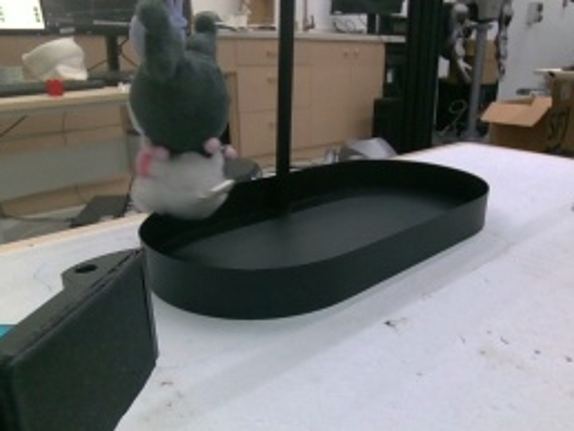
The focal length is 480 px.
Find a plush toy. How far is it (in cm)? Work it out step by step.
Location: (183, 185)
Opposite edges: (129, 100), (227, 97)
Apparent size = sqrt((227 - 129)**2 + (100 - 97)**2) = 98 px
True size ~ 5.8 cm
Depth = focal length * true size / apparent size = 480 * 5.8 / 98 = 28.4 cm
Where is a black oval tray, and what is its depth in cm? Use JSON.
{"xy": [314, 232], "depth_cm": 38.1}
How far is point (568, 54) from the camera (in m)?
3.638
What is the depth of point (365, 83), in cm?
339.0
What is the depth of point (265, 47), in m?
2.840
